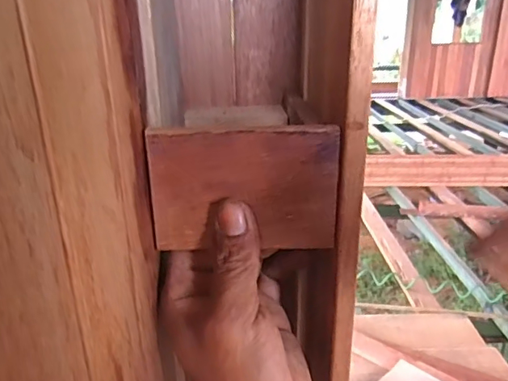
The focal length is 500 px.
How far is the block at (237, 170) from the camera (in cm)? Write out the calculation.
Opposite edges: (149, 190), (337, 187)
Real span: about 9.8 cm
Span in pixels = sqrt((337 - 149)^2 + (190 - 187)^2) = 188 px
Depth = focal length * real span / span in pixels = 500 * 9.8 / 188 = 26.1 cm
